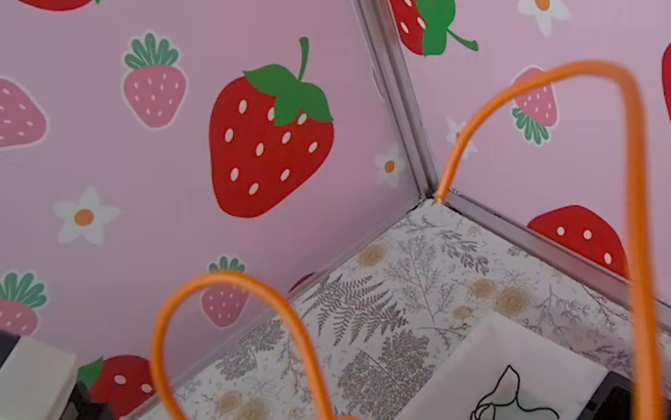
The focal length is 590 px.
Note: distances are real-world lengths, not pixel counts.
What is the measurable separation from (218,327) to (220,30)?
0.362 m

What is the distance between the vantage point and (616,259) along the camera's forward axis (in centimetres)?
61.3

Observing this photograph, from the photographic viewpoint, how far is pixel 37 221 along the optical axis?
676 millimetres

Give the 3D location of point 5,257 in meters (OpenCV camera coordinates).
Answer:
(-0.333, 0.043, 0.673)

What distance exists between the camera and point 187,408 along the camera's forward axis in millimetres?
709

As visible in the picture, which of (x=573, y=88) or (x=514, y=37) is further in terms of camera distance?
(x=514, y=37)

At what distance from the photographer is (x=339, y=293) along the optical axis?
75.8 cm

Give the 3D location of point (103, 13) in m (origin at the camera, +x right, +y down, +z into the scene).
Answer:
(-0.231, -0.191, 0.636)

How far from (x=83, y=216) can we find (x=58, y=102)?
0.119m

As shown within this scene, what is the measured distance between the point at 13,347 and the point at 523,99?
0.530m

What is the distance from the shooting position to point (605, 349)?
1.786 feet

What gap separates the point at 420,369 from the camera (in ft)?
2.032

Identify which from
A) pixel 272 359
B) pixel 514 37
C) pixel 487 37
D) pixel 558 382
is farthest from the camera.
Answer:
pixel 272 359

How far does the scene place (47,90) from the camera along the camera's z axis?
2.093 feet

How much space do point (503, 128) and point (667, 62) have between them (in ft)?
0.827

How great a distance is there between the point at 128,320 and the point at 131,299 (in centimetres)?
2.7

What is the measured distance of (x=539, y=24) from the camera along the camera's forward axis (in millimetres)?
536

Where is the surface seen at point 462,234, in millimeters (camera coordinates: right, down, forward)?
(169, 29, 753)

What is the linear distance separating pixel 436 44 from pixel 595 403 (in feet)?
1.432

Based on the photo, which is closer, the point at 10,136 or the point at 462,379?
the point at 462,379

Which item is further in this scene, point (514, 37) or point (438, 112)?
point (438, 112)

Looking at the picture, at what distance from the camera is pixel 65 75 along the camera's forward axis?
64.0 cm

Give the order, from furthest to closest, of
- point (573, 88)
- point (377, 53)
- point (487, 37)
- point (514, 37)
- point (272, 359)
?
point (377, 53) > point (272, 359) > point (487, 37) > point (514, 37) > point (573, 88)
